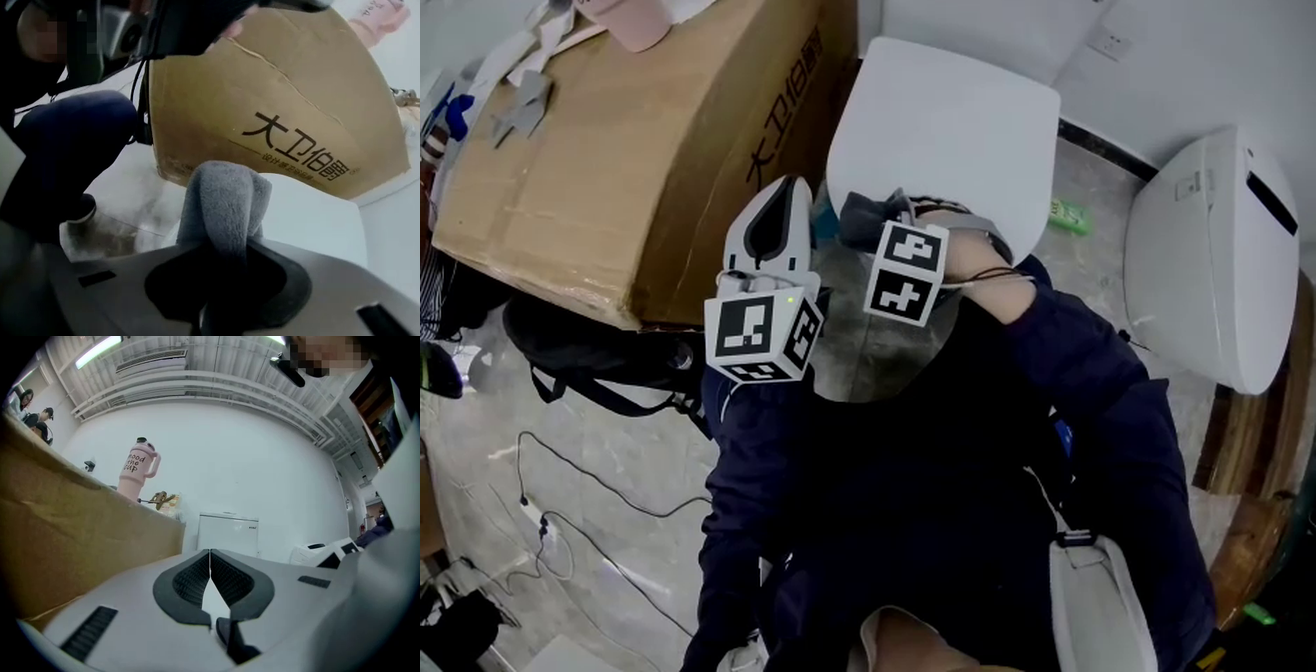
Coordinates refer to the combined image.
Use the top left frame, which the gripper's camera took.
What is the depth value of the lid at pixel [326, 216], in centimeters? approx. 16.9 centimeters
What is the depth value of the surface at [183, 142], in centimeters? approx. 33.2 centimeters
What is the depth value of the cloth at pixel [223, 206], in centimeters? approx. 9.2 centimeters
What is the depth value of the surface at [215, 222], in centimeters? approx. 8.9 centimeters
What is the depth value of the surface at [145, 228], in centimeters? approx. 43.6 centimeters
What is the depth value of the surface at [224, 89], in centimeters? approx. 20.0 centimeters
